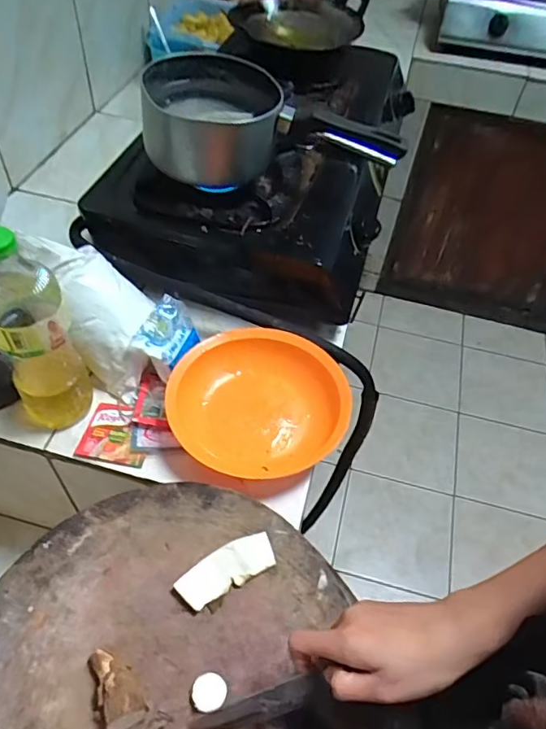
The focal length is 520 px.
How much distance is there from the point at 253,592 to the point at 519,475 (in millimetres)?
1257

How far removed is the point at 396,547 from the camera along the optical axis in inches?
51.08

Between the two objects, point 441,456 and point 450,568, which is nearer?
point 450,568

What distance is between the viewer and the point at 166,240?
0.67 m

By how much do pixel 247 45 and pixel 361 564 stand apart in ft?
3.67

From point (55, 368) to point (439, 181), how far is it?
1334mm

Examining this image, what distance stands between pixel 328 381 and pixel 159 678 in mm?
356

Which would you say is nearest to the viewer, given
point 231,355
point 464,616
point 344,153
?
point 464,616

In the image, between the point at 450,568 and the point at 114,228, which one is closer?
the point at 114,228

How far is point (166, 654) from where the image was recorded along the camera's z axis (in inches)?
15.84

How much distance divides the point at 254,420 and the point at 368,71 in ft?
2.54

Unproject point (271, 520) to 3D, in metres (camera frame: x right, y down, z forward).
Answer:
(-0.001, 0.148, 0.481)

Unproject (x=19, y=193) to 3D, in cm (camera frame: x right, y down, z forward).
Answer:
(-39.7, -26.5, 82.0)

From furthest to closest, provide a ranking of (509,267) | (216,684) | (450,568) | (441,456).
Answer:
(509,267) > (441,456) > (450,568) > (216,684)

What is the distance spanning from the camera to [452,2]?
1288mm

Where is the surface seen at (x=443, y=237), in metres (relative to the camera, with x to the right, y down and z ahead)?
(0.545, -0.403, 1.689)

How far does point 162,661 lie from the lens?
0.40 meters

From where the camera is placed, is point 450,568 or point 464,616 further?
point 450,568

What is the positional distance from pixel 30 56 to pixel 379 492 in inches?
46.79

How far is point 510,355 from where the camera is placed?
1755 mm

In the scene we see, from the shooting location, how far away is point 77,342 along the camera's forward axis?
0.59 meters

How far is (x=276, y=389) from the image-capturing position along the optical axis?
63.6cm

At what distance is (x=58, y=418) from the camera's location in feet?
1.88
